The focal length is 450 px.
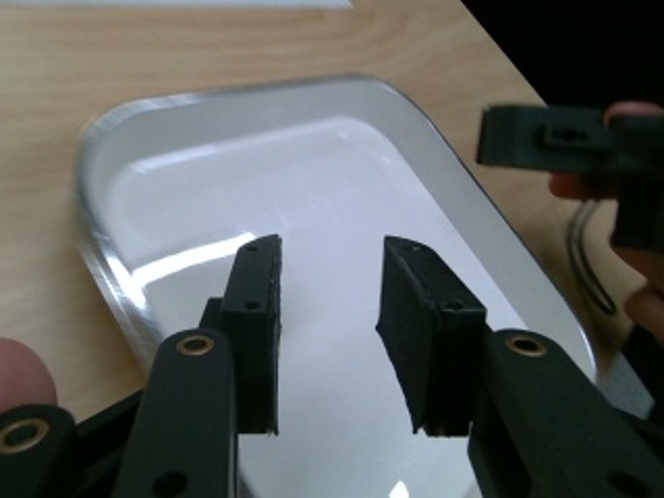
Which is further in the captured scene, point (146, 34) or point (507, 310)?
point (507, 310)

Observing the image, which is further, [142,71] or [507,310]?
[507,310]

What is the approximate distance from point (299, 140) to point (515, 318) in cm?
12.6

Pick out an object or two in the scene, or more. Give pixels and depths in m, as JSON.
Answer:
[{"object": "tray", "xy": [108, 202], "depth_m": 0.133}]

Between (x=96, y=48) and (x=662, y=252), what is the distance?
228 mm

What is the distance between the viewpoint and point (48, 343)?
4.24 inches

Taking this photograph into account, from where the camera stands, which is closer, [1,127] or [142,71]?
[1,127]

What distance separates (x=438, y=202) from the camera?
21.8 cm

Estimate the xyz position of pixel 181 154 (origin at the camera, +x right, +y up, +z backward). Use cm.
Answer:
(-5.4, 3.4, -15.7)

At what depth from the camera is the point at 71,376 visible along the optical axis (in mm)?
107

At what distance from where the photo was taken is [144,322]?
0.374ft

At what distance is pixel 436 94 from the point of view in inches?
11.76

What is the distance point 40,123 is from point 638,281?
0.36 meters

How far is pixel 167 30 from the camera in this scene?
18.5cm

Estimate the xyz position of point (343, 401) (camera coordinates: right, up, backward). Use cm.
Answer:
(0.3, -4.9, -14.7)

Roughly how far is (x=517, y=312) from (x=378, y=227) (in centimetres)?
7.9

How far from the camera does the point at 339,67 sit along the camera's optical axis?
24.8 centimetres

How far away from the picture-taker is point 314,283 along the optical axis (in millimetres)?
162
